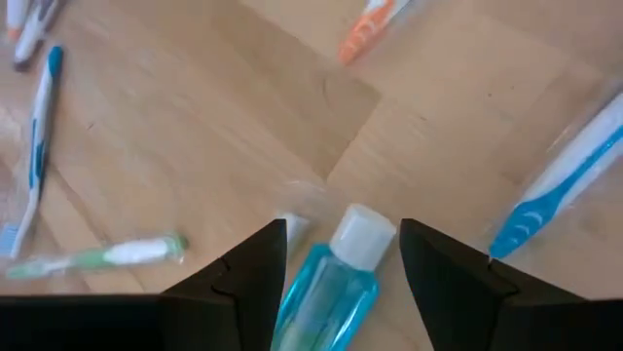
1. Tell me the sideways offset of the blue-bristled toothbrush at pixel <591, 152> relative to the end effector.
right 3.1 inches
